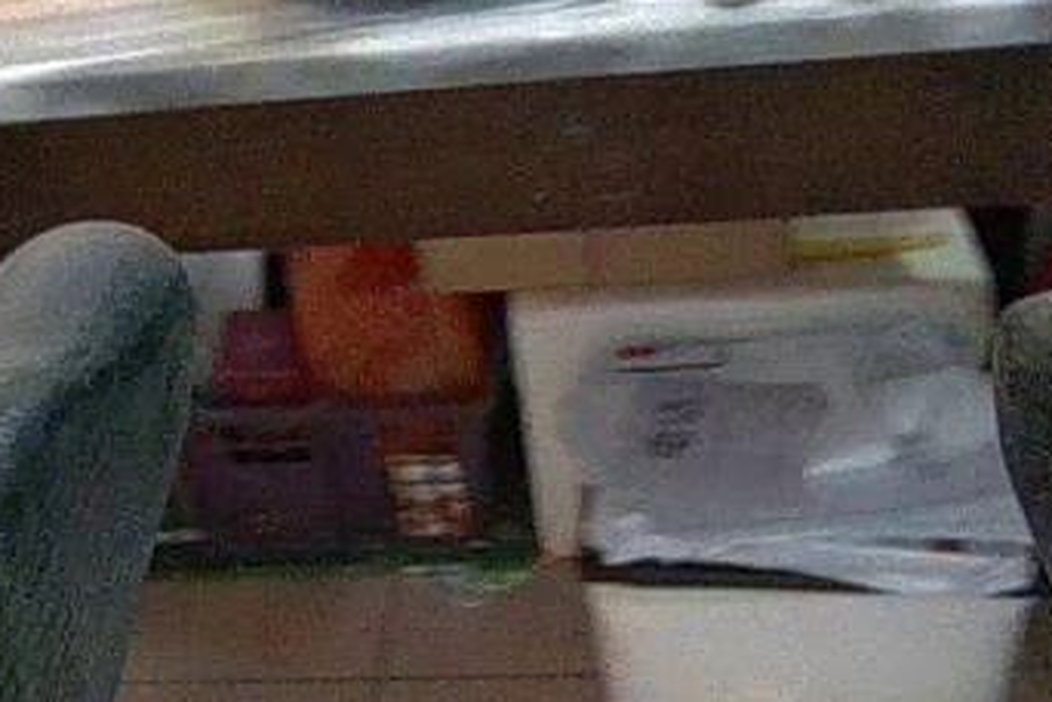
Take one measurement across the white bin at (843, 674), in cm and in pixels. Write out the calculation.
Real span ≈ 29.5 cm
Edges: (605, 668), (1011, 679)
Span in pixels = √((1011 − 605)² + (679 − 668)²) = 406 px
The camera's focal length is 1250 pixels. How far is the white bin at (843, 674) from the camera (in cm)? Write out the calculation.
Distance = focal length × real span ÷ span in pixels = 1250 × 29.5 ÷ 406 = 90.8 cm
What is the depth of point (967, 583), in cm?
83.0
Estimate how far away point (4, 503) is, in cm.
6.7
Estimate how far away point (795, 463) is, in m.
0.89
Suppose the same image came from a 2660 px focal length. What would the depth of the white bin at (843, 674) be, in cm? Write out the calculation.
Distance = focal length × real span ÷ span in pixels = 2660 × 29.5 ÷ 406 = 193.3 cm
